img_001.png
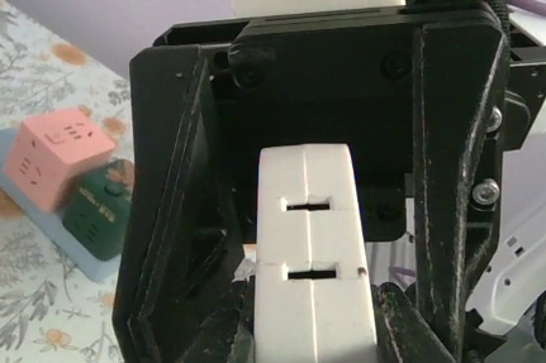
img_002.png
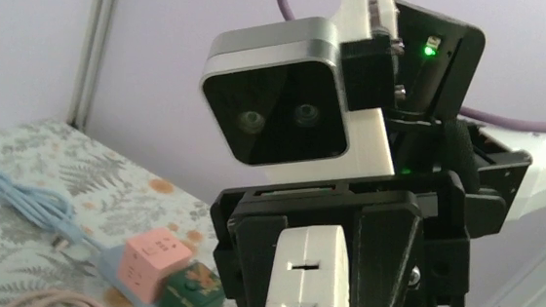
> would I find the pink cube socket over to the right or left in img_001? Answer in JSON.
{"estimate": "left"}
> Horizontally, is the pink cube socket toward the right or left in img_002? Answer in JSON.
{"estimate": "left"}
